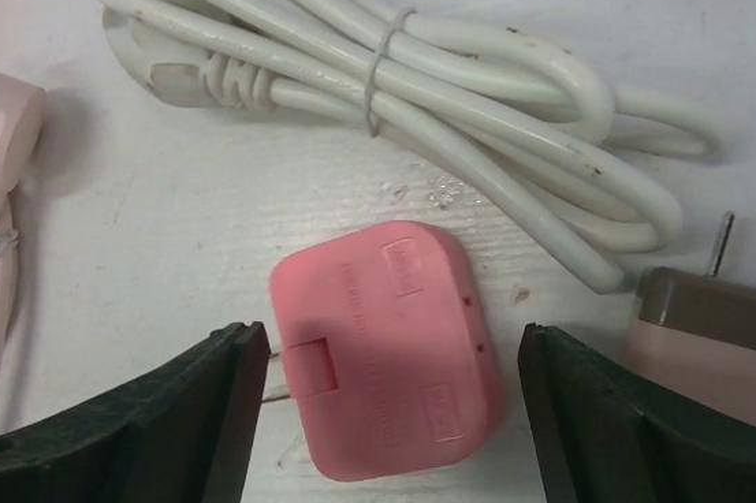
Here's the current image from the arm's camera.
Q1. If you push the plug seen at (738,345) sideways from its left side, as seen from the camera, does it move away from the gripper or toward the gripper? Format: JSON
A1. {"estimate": "away from the gripper"}

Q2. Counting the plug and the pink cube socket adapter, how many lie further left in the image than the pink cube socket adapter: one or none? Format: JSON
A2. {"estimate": "none"}

